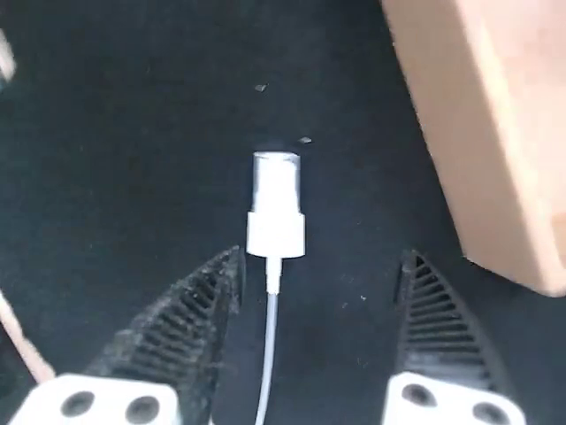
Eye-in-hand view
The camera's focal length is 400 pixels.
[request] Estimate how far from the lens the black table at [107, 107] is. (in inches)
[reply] about 6.4 inches
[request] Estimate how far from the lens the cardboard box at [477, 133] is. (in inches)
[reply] about 5.5 inches
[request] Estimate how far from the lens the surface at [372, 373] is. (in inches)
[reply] about 7.5 inches
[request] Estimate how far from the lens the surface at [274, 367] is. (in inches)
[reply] about 7.3 inches
